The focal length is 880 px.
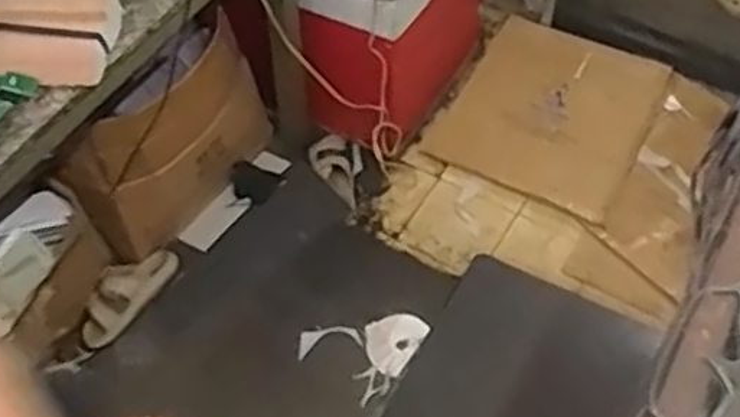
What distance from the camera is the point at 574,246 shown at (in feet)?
6.739

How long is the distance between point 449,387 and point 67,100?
92.8 centimetres

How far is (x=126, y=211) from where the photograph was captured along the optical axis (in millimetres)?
1861

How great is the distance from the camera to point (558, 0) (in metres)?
2.456

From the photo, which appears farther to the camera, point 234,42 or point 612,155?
point 612,155

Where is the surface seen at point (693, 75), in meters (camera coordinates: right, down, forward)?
(0.898, -0.370, 2.443)

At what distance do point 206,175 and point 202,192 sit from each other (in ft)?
0.174

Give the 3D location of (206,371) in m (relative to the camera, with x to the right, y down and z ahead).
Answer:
(-0.340, 0.338, 1.856)

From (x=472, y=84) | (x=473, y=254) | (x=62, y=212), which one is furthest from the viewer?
(x=472, y=84)

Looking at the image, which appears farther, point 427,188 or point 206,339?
point 427,188

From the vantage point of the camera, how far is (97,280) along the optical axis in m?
1.918

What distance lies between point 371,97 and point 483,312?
1.782 ft

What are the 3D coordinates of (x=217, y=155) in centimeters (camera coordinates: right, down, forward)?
(-35.3, -12.4, 202.7)

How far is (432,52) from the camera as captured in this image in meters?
2.140

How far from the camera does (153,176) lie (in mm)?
1844

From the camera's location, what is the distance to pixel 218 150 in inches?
79.45

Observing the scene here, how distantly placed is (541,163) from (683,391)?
5.032 ft

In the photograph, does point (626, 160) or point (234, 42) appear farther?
point (626, 160)

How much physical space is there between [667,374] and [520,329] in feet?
3.800

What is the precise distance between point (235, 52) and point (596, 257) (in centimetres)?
94.1

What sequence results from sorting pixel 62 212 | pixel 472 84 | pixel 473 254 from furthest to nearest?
1. pixel 472 84
2. pixel 473 254
3. pixel 62 212

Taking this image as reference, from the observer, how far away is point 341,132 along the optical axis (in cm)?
217.8

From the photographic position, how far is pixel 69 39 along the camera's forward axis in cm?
133.1
